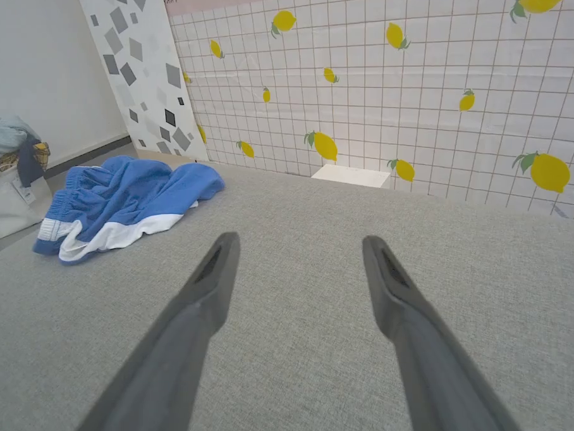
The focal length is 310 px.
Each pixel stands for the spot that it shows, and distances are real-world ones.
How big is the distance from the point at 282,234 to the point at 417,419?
287mm

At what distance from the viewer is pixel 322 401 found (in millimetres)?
197

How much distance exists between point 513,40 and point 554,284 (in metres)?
0.613

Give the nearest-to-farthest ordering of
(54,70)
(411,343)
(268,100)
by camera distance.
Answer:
1. (411,343)
2. (268,100)
3. (54,70)

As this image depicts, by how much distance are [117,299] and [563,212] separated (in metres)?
0.923

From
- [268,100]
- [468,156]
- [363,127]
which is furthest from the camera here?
[268,100]

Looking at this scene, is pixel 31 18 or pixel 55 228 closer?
pixel 55 228

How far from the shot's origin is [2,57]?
4.608 ft

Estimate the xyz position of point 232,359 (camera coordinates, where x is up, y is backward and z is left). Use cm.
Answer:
(-10.6, -22.9, 4.0)

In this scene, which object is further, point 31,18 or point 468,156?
point 31,18

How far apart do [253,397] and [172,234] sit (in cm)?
23.1

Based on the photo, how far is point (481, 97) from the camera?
27.72 inches

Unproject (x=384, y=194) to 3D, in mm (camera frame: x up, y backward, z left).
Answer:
(27, -407, -128)

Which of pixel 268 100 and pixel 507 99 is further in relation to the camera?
pixel 268 100

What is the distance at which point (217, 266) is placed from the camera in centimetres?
9.1

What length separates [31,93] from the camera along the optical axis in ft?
5.046

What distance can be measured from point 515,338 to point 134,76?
1.531m

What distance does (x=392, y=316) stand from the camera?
0.084m

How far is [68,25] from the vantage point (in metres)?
1.565

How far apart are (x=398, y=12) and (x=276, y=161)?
597mm

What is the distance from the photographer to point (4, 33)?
4.539ft

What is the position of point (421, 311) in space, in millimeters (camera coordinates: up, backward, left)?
(-24, -78, -34)

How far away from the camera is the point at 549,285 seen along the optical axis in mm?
246
